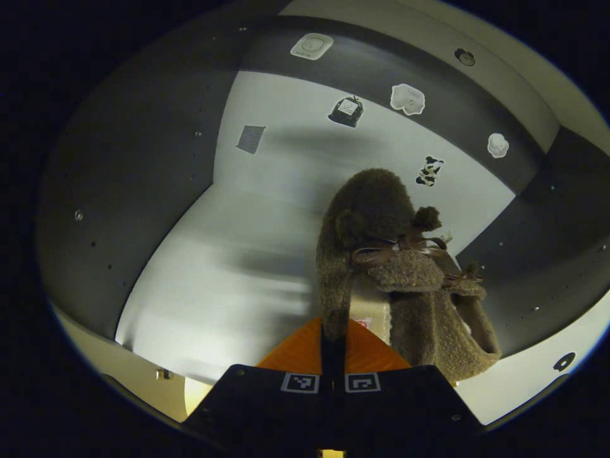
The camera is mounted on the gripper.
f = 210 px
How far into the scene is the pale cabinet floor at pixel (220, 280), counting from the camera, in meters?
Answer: 0.192
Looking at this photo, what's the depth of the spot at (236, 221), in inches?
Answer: 10.0
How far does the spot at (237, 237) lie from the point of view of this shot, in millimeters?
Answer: 237
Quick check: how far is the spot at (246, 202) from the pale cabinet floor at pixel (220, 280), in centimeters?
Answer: 13.5
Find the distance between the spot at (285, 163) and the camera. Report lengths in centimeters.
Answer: 26.2
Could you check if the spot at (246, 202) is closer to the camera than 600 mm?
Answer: Yes
